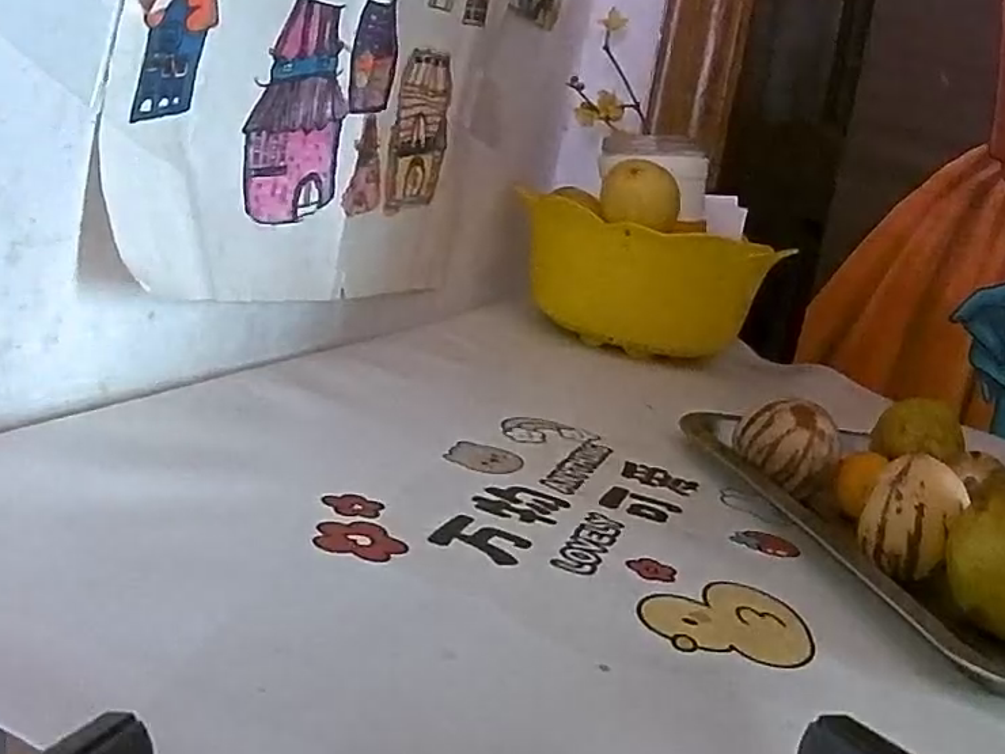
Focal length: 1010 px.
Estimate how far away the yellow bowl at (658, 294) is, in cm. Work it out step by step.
Physical size ≈ 16.6 cm
Opposite edges: (530, 257), (748, 311)
Apparent size = sqrt((748 - 530)^2 + (311 - 257)^2) = 225 px
Depth = focal length * physical size / apparent size = 1010 * 16.6 / 225 = 74.5 cm
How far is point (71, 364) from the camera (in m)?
0.377
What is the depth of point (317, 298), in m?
0.512
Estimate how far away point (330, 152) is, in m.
0.489
